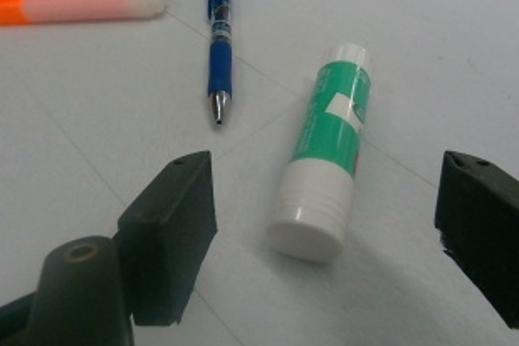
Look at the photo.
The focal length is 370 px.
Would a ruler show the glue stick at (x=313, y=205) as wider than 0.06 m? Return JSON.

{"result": false}

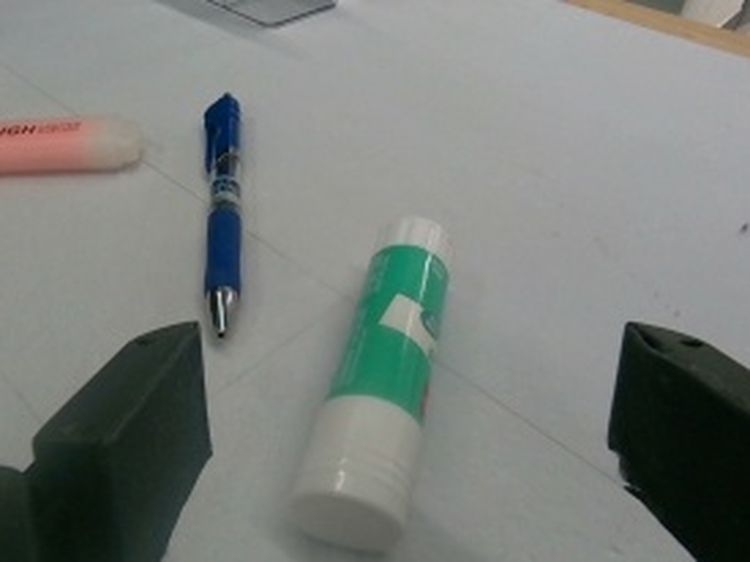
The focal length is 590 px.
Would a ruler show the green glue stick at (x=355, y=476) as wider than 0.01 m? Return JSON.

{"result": true}

